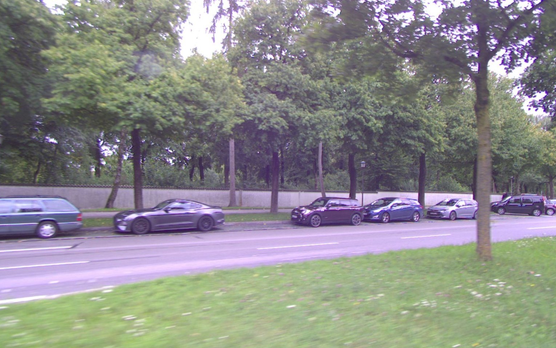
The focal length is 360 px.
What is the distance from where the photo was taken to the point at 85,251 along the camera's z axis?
906cm

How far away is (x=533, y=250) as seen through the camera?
24.2 feet

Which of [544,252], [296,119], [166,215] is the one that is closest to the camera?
[544,252]

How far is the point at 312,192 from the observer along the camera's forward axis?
123ft

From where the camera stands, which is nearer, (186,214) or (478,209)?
(478,209)

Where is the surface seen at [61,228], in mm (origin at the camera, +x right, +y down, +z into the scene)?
(-8006, 1932, 13189)

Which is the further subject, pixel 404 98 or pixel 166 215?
pixel 166 215

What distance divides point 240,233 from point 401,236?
5897 mm

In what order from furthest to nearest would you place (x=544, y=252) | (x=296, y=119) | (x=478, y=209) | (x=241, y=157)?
(x=241, y=157)
(x=296, y=119)
(x=544, y=252)
(x=478, y=209)

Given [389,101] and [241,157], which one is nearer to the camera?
[389,101]

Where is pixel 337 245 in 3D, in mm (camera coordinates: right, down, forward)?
(1681, 1950, 10047)

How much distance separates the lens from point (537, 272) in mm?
5347

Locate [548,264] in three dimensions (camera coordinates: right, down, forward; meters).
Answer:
(4.38, 1.41, 5.78)

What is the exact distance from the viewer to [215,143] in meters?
39.0

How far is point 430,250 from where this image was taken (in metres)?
7.49

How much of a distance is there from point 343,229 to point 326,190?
23.5m

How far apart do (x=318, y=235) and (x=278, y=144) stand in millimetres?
10426

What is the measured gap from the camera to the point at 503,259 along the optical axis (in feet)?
19.9

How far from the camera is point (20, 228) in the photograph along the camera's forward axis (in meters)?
12.4

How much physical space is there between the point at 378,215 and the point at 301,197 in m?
16.0

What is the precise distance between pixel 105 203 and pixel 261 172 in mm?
42263

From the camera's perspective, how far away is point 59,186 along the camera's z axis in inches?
1005

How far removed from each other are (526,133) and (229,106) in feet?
90.3
